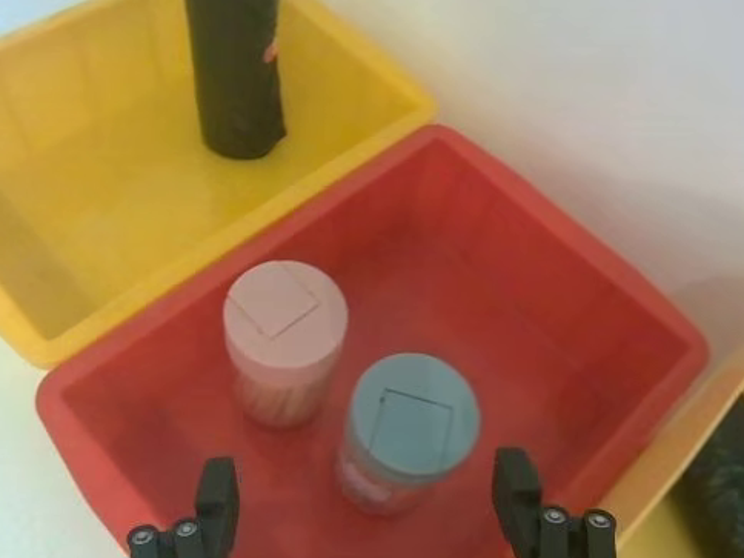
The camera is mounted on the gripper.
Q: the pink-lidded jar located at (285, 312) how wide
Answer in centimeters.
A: approx. 4.5 centimeters
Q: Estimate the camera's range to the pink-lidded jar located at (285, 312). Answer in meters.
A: approx. 0.242 meters
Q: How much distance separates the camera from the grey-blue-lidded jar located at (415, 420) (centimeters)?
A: approx. 22.9 centimeters
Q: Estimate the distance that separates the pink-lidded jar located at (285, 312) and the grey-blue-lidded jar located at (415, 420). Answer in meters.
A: approx. 0.067 meters
